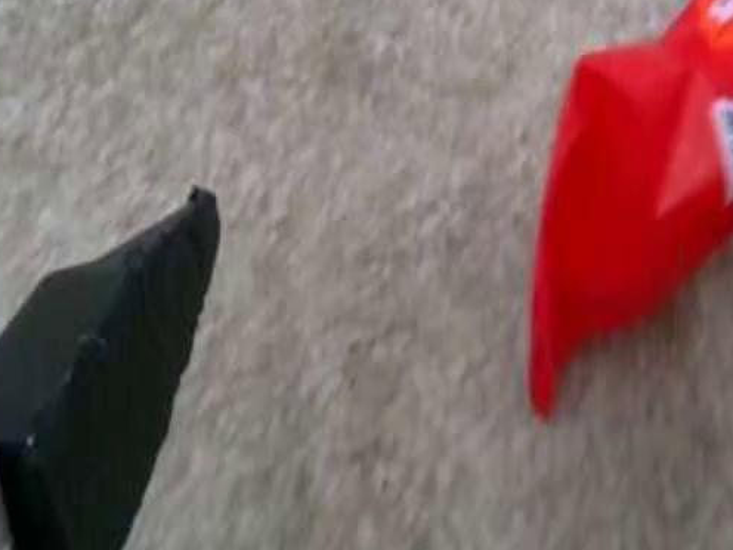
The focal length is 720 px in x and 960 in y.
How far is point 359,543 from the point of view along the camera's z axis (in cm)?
12.3

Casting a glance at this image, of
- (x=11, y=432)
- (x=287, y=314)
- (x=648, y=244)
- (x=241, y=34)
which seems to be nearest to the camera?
(x=11, y=432)

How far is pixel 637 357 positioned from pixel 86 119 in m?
0.130

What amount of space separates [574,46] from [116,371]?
118 mm

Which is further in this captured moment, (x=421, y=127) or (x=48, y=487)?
(x=421, y=127)

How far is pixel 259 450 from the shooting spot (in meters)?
0.132

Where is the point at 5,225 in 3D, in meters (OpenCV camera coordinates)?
(-0.078, -0.008, 0.162)

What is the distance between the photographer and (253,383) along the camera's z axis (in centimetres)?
13.8

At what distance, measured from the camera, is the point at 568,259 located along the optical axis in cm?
12.4

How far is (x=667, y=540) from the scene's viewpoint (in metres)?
0.117

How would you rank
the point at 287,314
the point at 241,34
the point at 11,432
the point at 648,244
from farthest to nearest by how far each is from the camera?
the point at 241,34
the point at 287,314
the point at 648,244
the point at 11,432

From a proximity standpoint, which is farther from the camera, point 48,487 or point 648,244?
point 648,244

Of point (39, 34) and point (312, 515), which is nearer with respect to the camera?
point (312, 515)

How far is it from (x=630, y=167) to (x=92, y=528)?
9.2 cm

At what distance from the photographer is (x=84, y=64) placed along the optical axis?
180 millimetres

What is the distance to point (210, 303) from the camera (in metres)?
0.146

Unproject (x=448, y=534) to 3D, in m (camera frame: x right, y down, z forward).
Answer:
(0.014, 0.033, 0.121)

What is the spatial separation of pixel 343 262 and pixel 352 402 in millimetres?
23

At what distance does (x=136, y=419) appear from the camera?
0.102 metres

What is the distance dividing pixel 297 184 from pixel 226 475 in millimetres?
49

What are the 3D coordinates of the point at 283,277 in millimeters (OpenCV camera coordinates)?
(-16, 0, 146)

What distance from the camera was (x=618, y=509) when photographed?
12.0 cm

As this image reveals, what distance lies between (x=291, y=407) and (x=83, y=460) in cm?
5.0
